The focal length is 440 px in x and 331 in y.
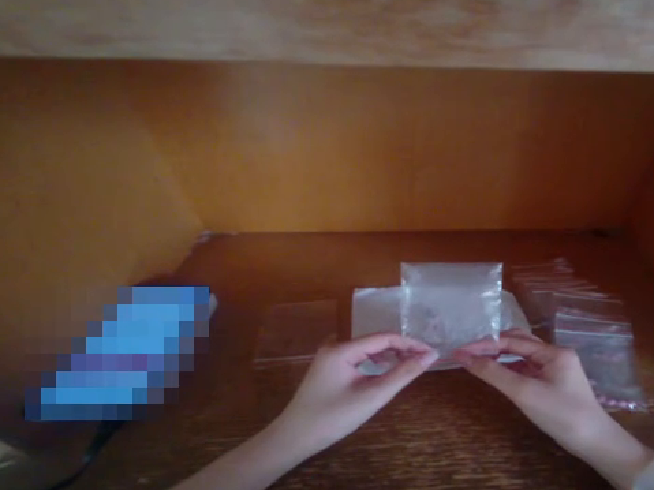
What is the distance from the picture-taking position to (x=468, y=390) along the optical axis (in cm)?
32.7

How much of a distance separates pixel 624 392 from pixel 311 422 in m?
0.248

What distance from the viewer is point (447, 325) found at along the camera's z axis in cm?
40.3

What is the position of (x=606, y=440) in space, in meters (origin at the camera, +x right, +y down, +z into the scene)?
(0.166, 0.158, 0.217)

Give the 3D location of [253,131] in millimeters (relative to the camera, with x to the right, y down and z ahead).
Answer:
(-68, -159, 524)

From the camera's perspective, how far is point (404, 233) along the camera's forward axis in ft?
1.985

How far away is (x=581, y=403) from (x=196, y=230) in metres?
0.510

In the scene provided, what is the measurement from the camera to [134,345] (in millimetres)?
395

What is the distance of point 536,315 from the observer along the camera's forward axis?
1.295ft

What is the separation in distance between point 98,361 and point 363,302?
223mm

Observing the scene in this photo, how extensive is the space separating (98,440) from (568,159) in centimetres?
55.6

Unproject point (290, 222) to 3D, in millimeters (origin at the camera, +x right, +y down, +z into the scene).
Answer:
(-39, -36, 613)

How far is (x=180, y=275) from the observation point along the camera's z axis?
56.5 centimetres

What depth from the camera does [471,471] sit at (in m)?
0.270

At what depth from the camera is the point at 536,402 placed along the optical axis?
24.1cm

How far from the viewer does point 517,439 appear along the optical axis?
0.283 metres

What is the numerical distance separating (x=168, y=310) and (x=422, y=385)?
0.773 ft
